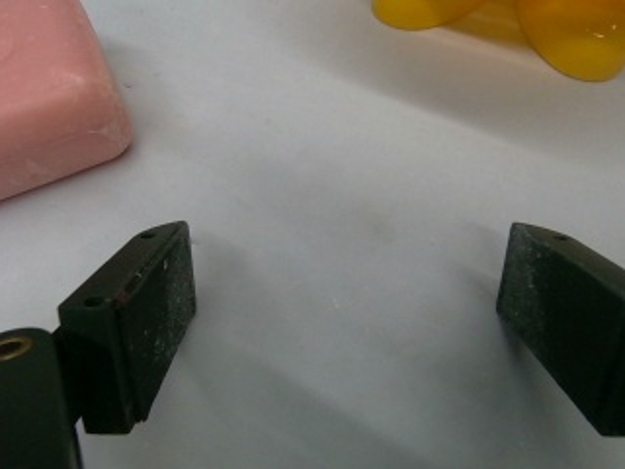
Prompt: Can you see whether the spot at [90, 448] or the spot at [592, 106] is farther from the camera? Reply in plain English.
Response: Comparing the spot at [90, 448] with the spot at [592, 106], the object at greater depth is the spot at [592, 106].

Prompt: Can you see whether the spot at [415, 393] or the spot at [588, 198] is farther from the camera? Reply in plain English.
Response: Comparing the spot at [415, 393] with the spot at [588, 198], the object at greater depth is the spot at [588, 198].

Prompt: Give me the direct distance from the spot at [344, 237] to the spot at [90, 448]. Reply in plain English.
Response: The direct distance between the spot at [344, 237] and the spot at [90, 448] works out to 7.1cm.

Prompt: What distance separates the spot at [514, 169] from the camera? Reply in plain English.
Response: The distance between the lens and the spot at [514, 169] is 12.1cm.

Prompt: Give the depth of the spot at [407, 141] relative to the camera. Reply in plain English.
Response: The distance between the lens and the spot at [407, 141] is 12.6cm.

